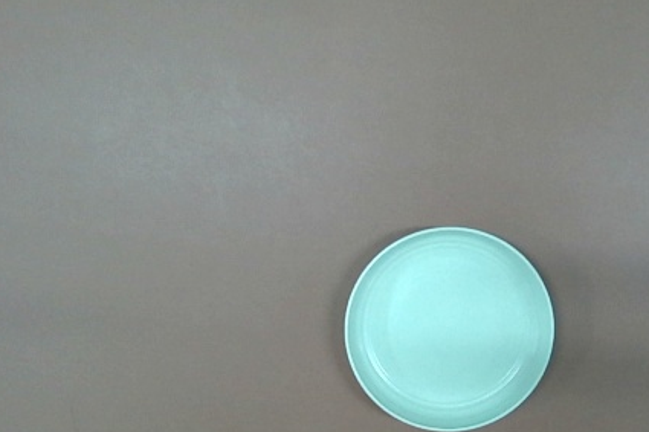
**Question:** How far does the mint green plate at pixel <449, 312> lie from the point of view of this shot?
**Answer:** 58.4cm or so.

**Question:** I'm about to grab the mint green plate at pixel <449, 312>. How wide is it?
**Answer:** roughly 19.8cm

